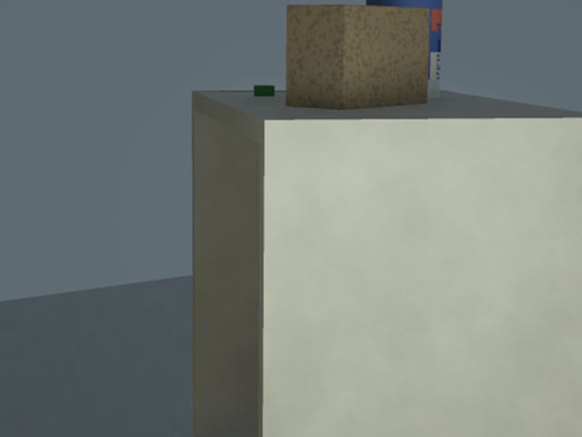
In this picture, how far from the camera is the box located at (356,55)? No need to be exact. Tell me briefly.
About 797 mm from the camera.

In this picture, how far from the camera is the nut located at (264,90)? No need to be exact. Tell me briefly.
About 939 mm from the camera.

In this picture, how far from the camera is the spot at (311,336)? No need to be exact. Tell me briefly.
About 717 mm from the camera.

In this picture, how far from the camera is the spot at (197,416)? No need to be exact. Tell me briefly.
About 1047 mm from the camera.

